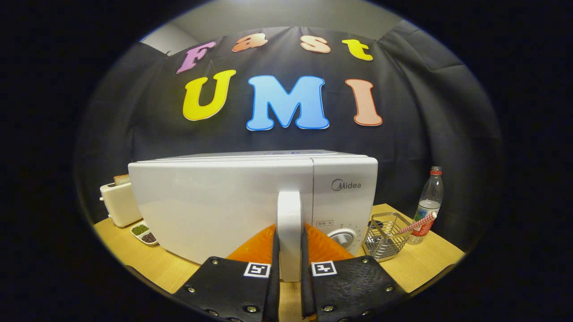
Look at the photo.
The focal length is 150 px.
Q1. How far does the camera sit from point x=200, y=134? Roughly is fine.
A1. That's 56 cm.

Q2. Between point x=333, y=146 and point x=301, y=69, what's the distance? Roughly is fine.
A2. Just about 45 cm.

Q3. the depth at point x=177, y=174? Roughly is fine.
A3. Roughly 13 cm from the viewpoint.

